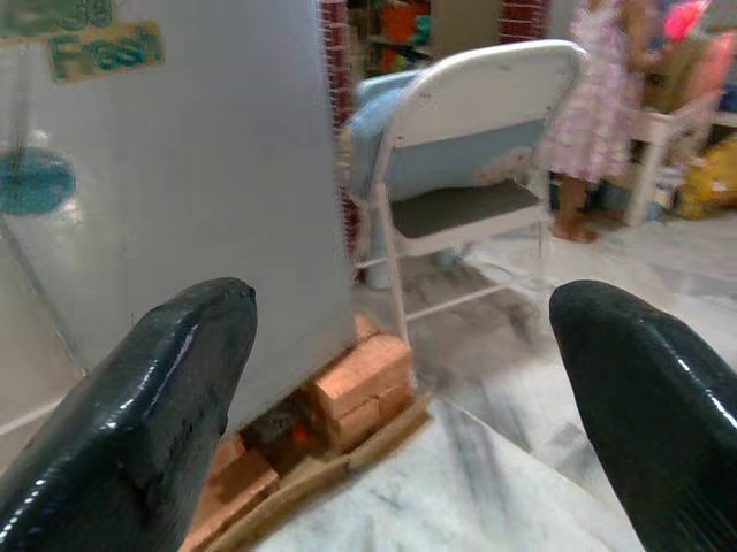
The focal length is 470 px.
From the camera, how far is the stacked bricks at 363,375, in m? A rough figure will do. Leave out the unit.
0.92

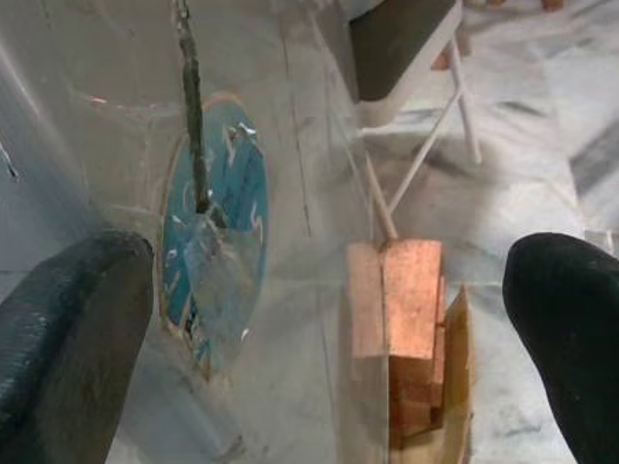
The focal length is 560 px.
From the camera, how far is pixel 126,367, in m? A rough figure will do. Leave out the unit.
0.09

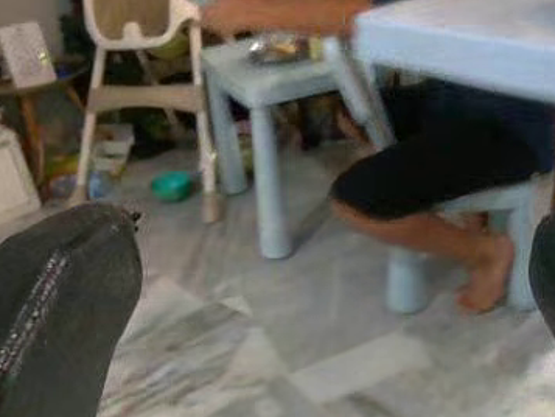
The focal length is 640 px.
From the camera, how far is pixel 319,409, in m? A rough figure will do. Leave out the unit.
1.18

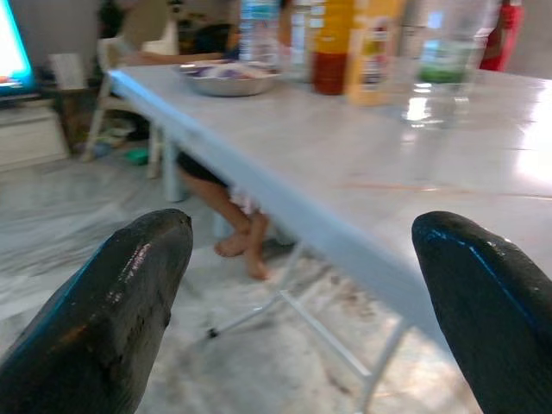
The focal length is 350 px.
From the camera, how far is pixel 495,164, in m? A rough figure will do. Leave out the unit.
0.37

